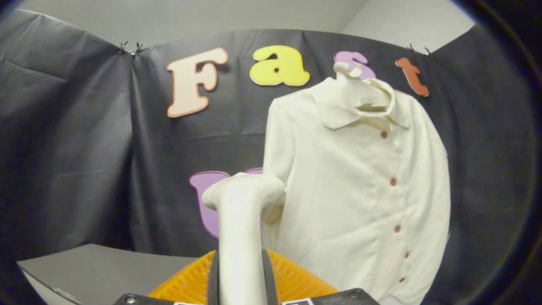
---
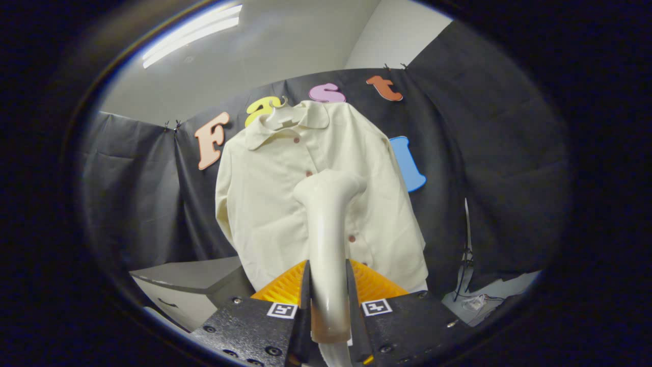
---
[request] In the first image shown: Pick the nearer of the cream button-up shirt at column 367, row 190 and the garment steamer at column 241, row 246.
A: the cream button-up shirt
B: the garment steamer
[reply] B
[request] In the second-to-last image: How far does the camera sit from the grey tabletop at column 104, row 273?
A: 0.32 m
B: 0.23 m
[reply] B
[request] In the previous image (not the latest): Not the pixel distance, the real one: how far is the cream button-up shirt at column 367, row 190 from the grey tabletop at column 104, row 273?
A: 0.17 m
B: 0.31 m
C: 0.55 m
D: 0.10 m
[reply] C
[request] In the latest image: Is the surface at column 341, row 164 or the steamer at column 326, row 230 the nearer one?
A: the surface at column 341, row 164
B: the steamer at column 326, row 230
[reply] B
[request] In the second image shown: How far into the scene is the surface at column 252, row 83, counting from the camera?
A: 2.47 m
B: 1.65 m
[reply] B
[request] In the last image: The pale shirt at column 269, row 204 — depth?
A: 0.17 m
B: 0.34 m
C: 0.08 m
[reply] B
